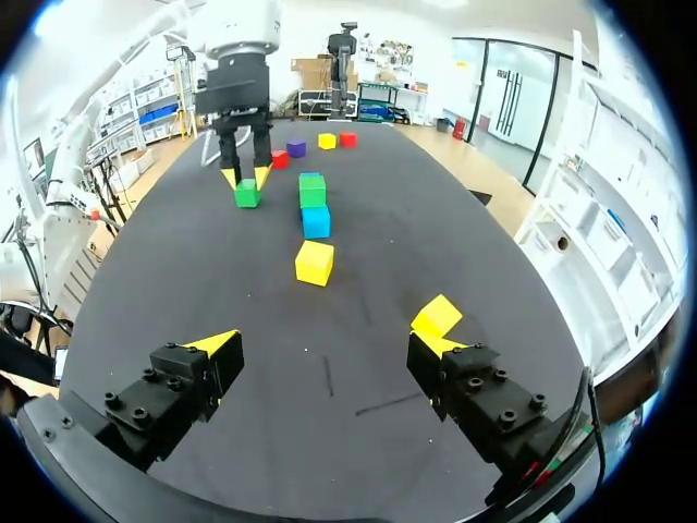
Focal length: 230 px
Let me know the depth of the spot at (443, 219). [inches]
About 12.9 inches.
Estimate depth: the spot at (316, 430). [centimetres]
Maybe 13.3 centimetres.
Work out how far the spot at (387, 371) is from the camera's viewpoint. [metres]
0.171 metres, roughly.
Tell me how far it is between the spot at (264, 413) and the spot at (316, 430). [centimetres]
They're about 4.2 centimetres apart.
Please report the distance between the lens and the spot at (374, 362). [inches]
That's 6.9 inches.
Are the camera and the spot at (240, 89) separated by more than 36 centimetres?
Nope.
